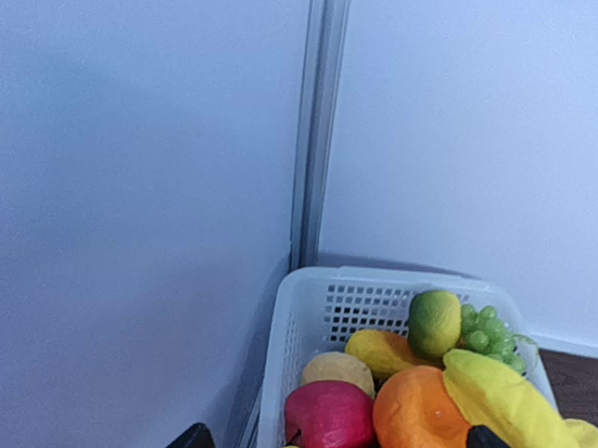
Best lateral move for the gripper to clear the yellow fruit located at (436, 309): left.
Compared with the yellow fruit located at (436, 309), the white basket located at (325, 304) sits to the left in the photo.
